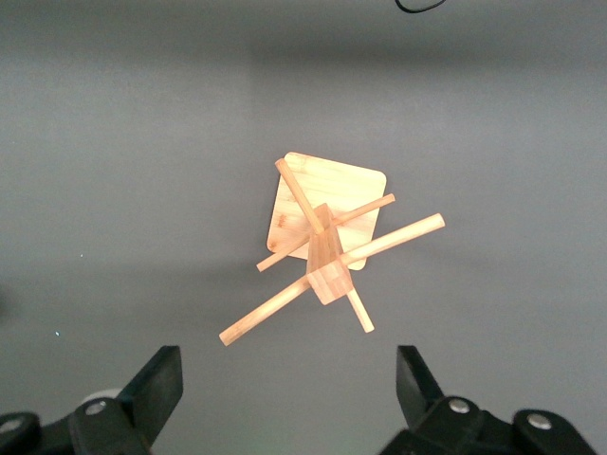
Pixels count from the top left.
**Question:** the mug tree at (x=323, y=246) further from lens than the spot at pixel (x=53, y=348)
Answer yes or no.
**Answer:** no

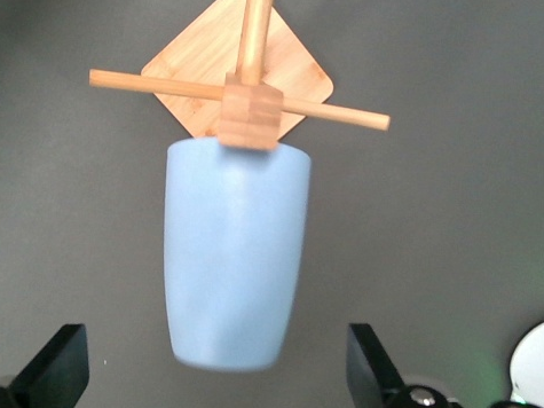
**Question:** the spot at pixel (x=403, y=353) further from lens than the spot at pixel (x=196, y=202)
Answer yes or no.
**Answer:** yes

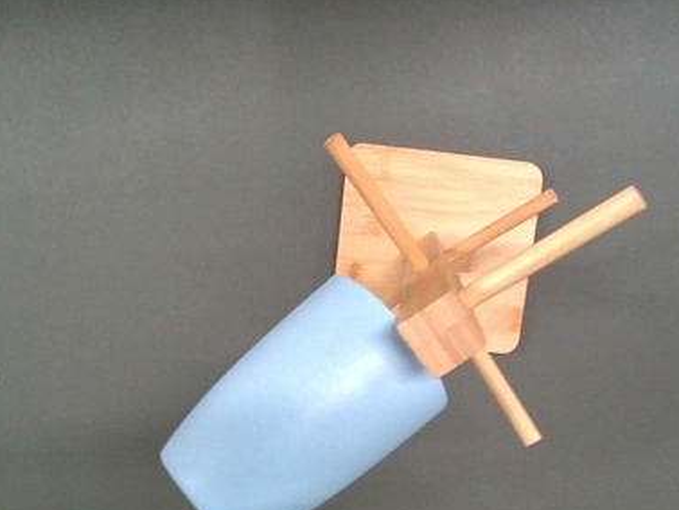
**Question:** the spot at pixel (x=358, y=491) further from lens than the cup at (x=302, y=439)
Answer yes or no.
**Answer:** yes

